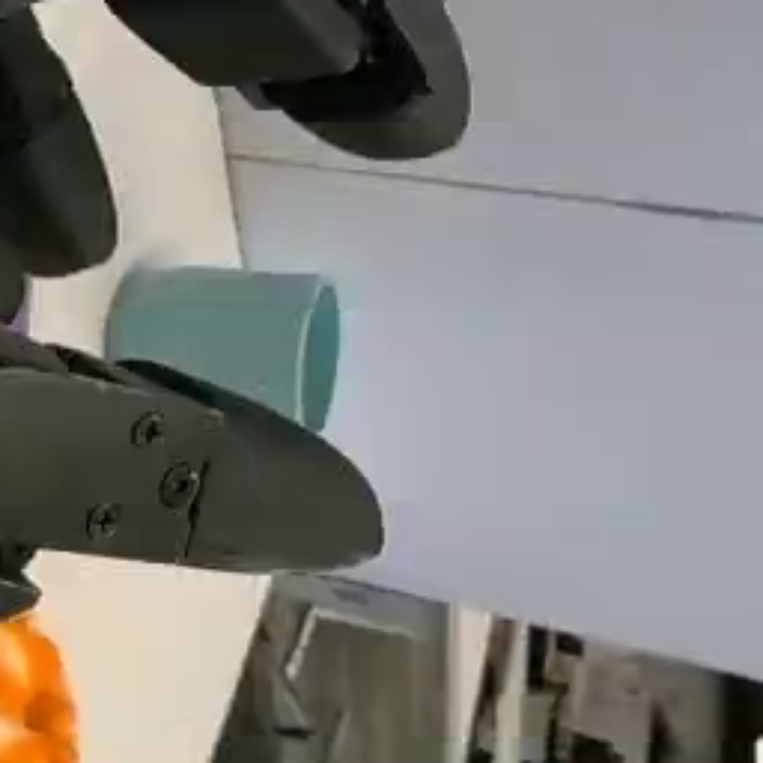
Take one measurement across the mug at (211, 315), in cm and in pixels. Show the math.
Actual size ≈ 11.4 cm
Endpoints: (120, 283), (336, 359)
Size in pixels = √((336 - 120)² + (359 - 283)²) = 229 px
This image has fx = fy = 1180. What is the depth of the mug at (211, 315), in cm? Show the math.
Distance = focal length × actual size / size in pixels = 1180 × 11.4 / 229 = 58.7 cm
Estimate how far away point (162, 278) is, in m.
0.567
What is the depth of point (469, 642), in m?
1.629
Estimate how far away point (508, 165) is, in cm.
61.2
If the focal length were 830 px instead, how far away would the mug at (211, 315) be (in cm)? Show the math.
Distance = focal length × actual size / size in pixels = 830 × 11.4 / 229 = 41.3 cm
